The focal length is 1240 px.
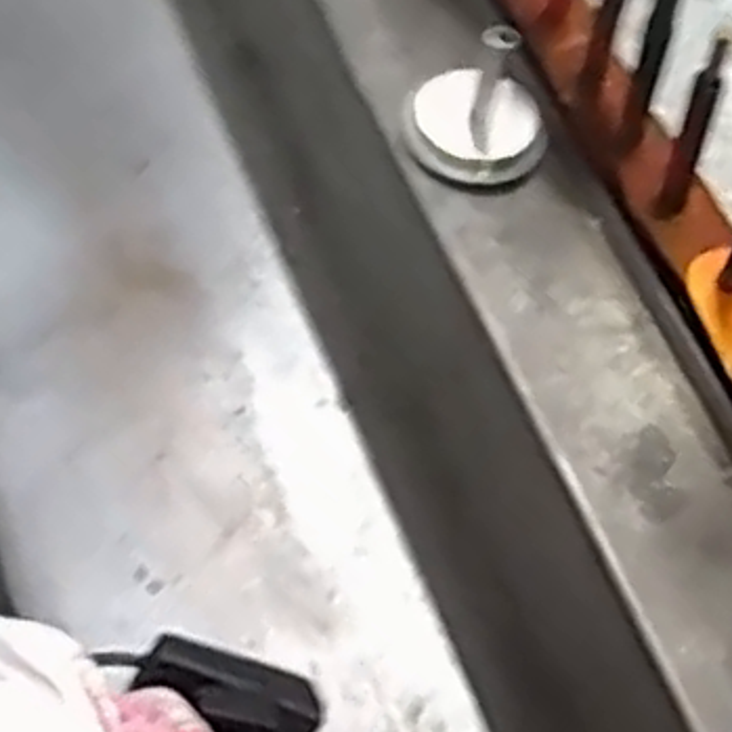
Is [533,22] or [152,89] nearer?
[533,22]

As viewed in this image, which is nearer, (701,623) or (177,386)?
(701,623)

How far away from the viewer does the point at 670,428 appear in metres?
0.64

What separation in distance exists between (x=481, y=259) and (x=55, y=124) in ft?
1.29

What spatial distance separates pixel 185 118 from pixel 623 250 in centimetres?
37.5

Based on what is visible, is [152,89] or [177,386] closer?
[177,386]

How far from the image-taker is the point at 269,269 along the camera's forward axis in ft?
2.81

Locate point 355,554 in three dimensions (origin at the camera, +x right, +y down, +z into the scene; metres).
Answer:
(-0.005, 0.114, 0.775)

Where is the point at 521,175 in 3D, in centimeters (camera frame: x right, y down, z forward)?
(8.8, -10.8, 69.2)

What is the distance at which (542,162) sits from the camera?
69.9 centimetres

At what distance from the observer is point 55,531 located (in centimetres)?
78.8

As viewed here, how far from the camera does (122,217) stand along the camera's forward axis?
878 mm

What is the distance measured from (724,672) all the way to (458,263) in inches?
9.50

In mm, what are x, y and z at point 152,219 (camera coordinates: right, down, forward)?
(-148, -103, 875)

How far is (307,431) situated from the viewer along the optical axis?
2.656 ft

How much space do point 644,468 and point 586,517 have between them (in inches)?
1.67

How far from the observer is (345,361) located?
0.82m

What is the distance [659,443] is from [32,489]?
394 millimetres

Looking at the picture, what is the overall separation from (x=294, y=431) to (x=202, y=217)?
170 millimetres

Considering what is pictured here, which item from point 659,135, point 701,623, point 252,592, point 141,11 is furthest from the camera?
point 141,11

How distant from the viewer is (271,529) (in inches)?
30.94

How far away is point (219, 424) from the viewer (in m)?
0.82

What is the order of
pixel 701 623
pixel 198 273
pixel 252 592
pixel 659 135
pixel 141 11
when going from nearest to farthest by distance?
pixel 701 623
pixel 659 135
pixel 252 592
pixel 198 273
pixel 141 11
